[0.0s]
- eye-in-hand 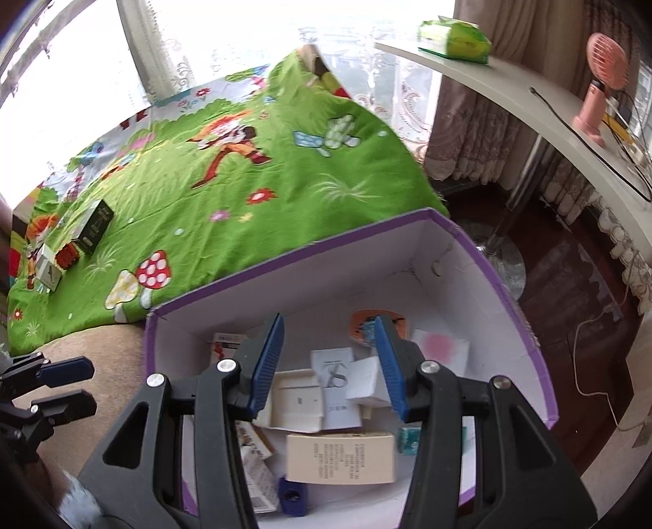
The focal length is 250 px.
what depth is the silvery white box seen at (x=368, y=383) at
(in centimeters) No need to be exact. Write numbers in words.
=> Nineteen centimetres.
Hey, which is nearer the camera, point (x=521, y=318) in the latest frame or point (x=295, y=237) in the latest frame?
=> Point (x=521, y=318) in the latest frame.
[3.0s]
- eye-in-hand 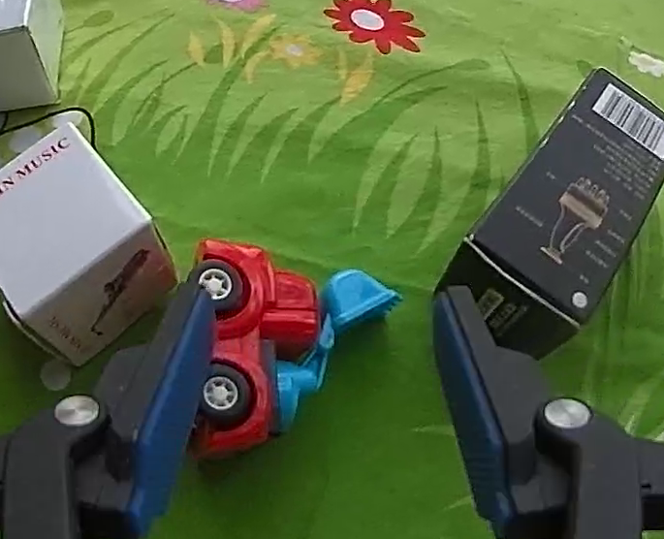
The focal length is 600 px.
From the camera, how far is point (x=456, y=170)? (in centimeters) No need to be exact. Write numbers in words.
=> Twenty centimetres.
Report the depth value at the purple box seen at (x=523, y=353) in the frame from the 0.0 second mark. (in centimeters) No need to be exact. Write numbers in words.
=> Fifteen centimetres.
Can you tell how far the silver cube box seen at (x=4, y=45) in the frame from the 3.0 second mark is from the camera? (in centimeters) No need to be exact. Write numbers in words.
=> Sixteen centimetres.
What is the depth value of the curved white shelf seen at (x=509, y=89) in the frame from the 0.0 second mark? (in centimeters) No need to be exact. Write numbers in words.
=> Twenty-five centimetres.
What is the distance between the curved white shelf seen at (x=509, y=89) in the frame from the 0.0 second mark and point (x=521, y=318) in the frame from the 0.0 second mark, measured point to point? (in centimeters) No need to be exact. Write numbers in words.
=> Thirty-four centimetres.
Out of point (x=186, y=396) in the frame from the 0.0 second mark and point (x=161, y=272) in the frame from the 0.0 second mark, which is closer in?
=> Point (x=186, y=396) in the frame from the 0.0 second mark.
